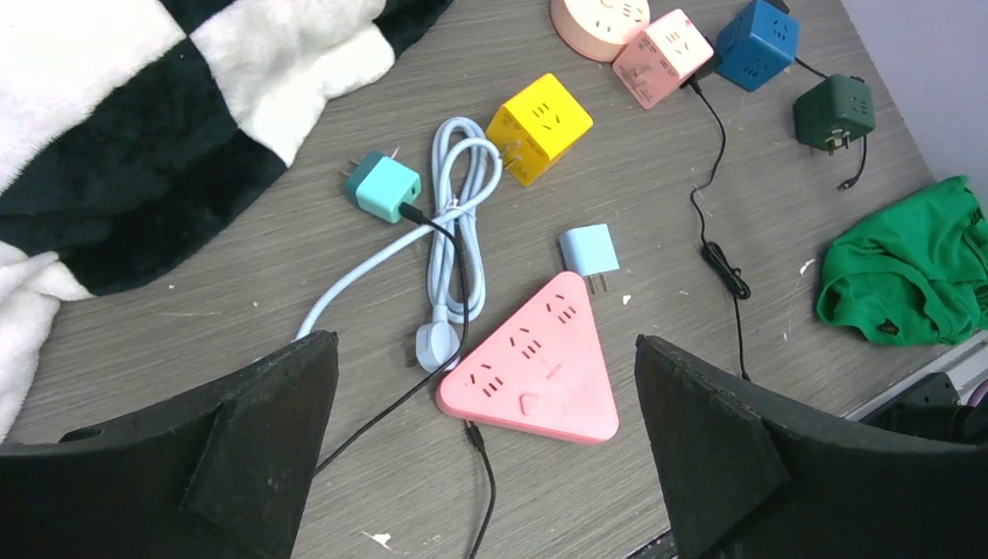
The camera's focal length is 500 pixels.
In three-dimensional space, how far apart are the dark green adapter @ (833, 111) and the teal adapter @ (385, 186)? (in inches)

19.4 in.

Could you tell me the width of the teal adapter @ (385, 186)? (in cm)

4.9 cm.

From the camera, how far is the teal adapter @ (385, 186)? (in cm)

37.9 cm.

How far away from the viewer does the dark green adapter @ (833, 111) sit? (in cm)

54.0 cm.

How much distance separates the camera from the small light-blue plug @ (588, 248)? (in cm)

42.8 cm.

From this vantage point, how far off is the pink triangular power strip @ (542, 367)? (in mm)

377 mm.

